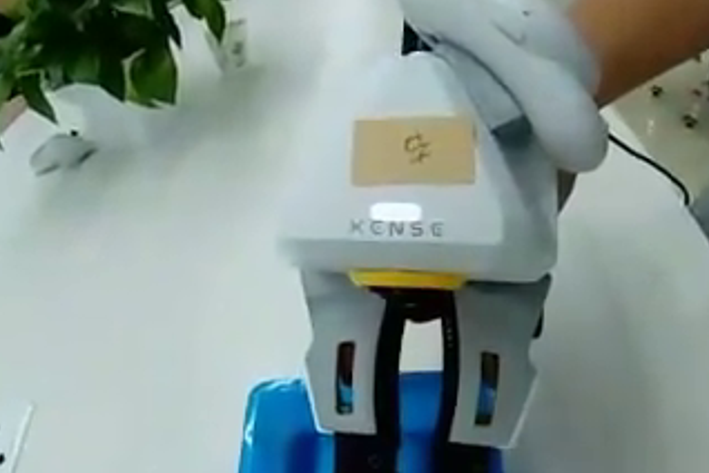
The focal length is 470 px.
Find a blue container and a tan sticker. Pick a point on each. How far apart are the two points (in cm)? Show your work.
Blue container: at (284, 471), depth ≈ 24.4 cm
Tan sticker: at (393, 148), depth ≈ 9.2 cm
Gap in the image plane ≈ 13.9 cm
Depth gap = 24.4 − 9.2 = 15.2 cm
Distance = √(gap in the image plane² + depth gap²) = √(13.9² + 15.2²) = 20.6 cm
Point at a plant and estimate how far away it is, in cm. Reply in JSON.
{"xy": [96, 21], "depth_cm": 36.1}
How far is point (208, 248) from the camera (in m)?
0.388
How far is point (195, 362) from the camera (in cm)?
31.0
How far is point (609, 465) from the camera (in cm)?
23.8
